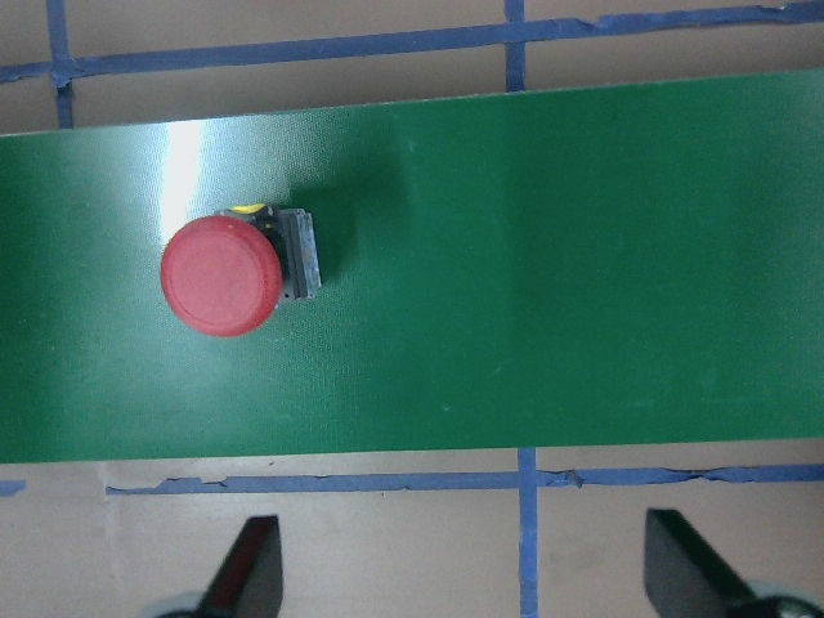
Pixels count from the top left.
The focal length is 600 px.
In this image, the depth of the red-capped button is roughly 7.6 in.
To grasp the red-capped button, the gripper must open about 1.5 in.
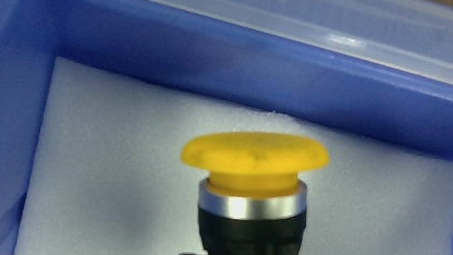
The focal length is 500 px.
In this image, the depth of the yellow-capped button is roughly 5.2 in.
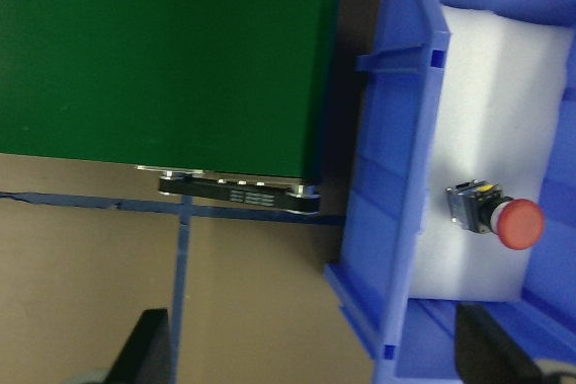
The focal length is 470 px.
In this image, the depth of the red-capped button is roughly 13.4 in.
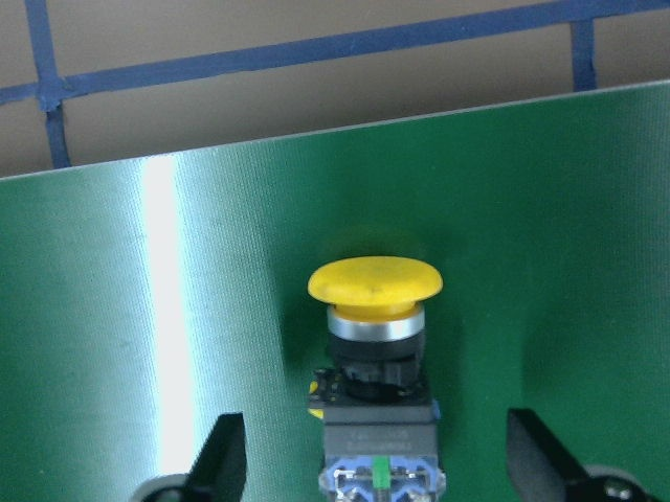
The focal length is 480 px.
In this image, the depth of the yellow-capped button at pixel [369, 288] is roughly 5.7 in.
